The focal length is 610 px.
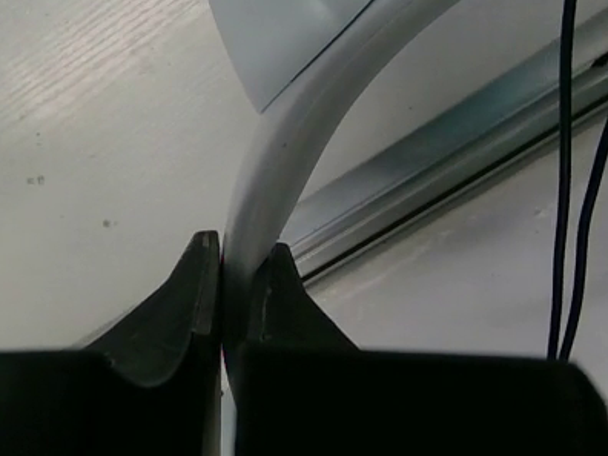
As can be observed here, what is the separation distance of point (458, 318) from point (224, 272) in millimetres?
226

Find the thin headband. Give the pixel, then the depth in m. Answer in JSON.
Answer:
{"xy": [310, 102], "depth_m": 0.107}

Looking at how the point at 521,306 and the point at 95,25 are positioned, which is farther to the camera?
the point at 521,306

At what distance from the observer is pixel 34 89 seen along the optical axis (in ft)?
0.892

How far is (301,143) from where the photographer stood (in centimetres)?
11.1

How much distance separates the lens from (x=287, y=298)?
0.338 feet

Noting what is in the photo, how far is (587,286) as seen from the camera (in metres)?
0.314

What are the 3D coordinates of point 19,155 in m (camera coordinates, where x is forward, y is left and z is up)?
(0.285, 0.139, 0.035)

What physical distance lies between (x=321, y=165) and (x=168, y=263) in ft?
0.310

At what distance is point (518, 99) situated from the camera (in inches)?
11.07

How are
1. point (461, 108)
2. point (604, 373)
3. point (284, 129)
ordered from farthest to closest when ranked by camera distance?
1. point (604, 373)
2. point (461, 108)
3. point (284, 129)

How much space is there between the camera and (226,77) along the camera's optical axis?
272mm

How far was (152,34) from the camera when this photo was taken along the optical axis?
0.864 feet

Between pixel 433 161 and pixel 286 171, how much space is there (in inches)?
7.57

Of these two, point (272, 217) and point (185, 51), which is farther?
point (185, 51)

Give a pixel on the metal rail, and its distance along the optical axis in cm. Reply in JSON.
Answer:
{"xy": [470, 160], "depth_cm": 29.3}

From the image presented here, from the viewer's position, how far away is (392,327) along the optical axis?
0.323 metres

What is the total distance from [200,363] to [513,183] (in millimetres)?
246

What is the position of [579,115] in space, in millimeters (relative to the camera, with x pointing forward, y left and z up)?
(285, -129, 53)
